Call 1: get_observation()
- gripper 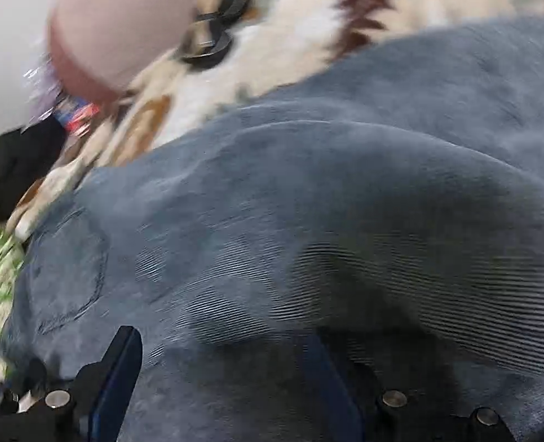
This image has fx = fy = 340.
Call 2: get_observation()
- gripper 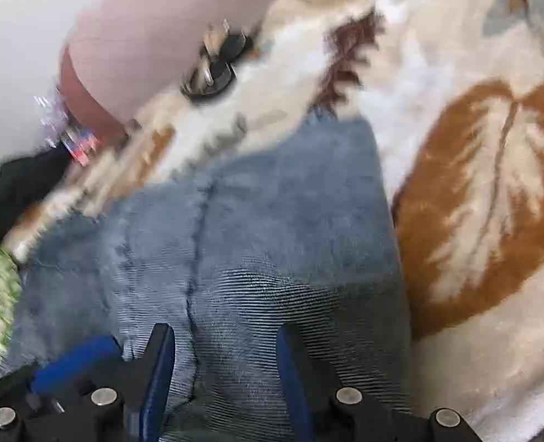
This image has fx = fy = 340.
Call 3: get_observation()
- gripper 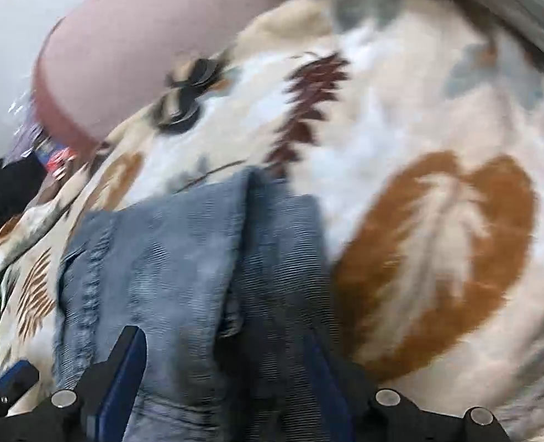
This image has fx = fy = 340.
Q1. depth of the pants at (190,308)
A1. Roughly 0.158m

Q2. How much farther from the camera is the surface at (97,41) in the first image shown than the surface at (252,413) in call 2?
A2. 0.274m

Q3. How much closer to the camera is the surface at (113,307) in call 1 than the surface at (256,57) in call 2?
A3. 0.100m

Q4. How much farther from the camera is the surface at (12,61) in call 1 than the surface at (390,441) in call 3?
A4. 0.554m

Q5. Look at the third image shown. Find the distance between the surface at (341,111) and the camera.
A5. Roughly 0.238m

